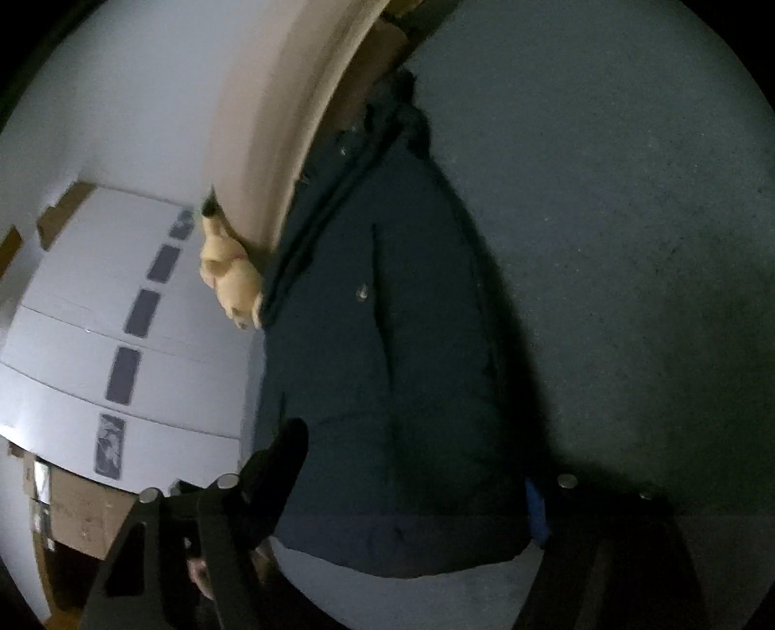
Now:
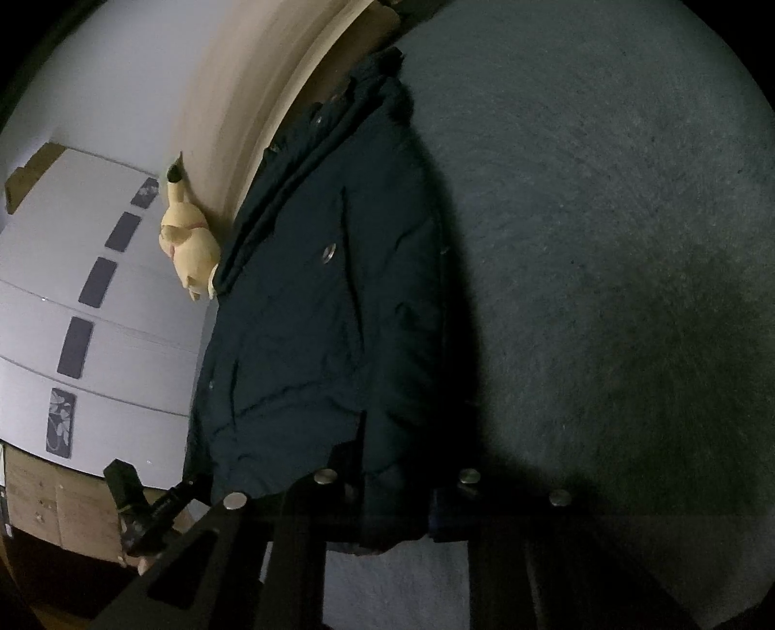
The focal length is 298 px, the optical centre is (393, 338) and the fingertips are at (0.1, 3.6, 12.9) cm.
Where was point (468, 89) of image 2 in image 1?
[482, 114]
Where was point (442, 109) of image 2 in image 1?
[460, 137]
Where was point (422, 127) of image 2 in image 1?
[443, 158]
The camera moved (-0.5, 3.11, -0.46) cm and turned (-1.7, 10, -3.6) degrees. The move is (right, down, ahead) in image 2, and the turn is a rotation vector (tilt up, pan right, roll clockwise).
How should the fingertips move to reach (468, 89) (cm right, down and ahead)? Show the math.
In image 1: (482, 114)
Lens distortion: too large to triangulate
Depth by eye ≈ 14.0 cm
Right of the camera ≈ 4.9 cm
Down from the camera ≈ -16.4 cm
Offset = (right, down, depth) - fingertips = (4.9, -16.4, 14.0) - (0.1, 3.6, 12.9) = (4.8, -20.0, 1.1) cm
Is that point where the fingertips would close? no
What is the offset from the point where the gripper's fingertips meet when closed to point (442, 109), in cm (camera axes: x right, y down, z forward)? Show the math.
In image 1: (460, 137)
Lens distortion: too large to triangulate
Depth by eye ≈ 15.5 cm
Right of the camera ≈ 3.4 cm
Down from the camera ≈ -15.5 cm
Offset = (right, down, depth) - fingertips = (3.4, -15.5, 15.5) - (0.1, 3.6, 12.9) = (3.3, -19.1, 2.6) cm
Is that point where the fingertips would close? no
